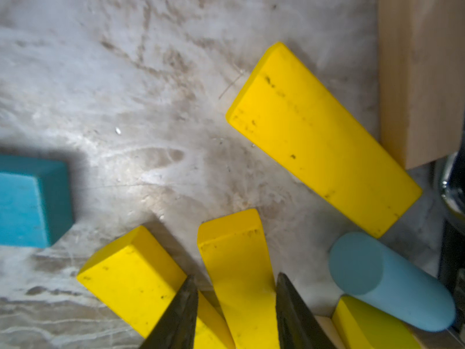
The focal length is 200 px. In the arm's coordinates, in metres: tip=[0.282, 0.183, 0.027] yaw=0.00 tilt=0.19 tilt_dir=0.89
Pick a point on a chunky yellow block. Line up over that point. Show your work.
Chunky yellow block: pixel (285, 112)
Where the gripper would land: (238, 285)
Gap right in the picture ≈ 0.016 m
Gap up in the picture ≈ 0.075 m
Picture right, in the arm's axes = (cos(yaw), sin(yaw)) = (cos(0.00), sin(0.00)) = (1.000, 0.000)
Picture up, in the arm's axes = (-sin(yaw), cos(yaw)) = (0.000, 1.000)
Move = gap right · picture right + gap up · picture up = 0.016 · (1.000, 0.000) + 0.075 · (0.000, 1.000) = (0.016, 0.075) m
Goal = tip + move = (0.282, 0.183) + (0.016, 0.075) = (0.298, 0.258) m
Length of the move = √(0.016² + 0.075²) = 0.077 m
Already lined up (within 0.02 m)? 0.077 ≥ 0.02, so no
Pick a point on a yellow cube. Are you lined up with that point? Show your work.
Yellow cube: pixel (230, 238)
Where the gripper would land: (238, 285)
Gap right in the picture ≈ -0.004 m
Gap up in the picture ≈ 0.027 m
Picture right, in the arm's axes = (cos(yaw), sin(yaw)) = (cos(0.00), sin(0.00)) = (1.000, 0.000)
Picture up, in the arm's axes = (-sin(yaw), cos(yaw)) = (0.000, 1.000)
Move = gap right · picture right + gap up · picture up = -0.004 · (1.000, 0.000) + 0.027 · (0.000, 1.000) = (-0.004, 0.027) m
Goal = tip + move = (0.282, 0.183) + (-0.004, 0.027) = (0.278, 0.210) m
Length of the move = √((-0.004)² + 0.027²) = 0.027 m
Lined up (within 0.02 m)? 0.027 ≥ 0.02, so no
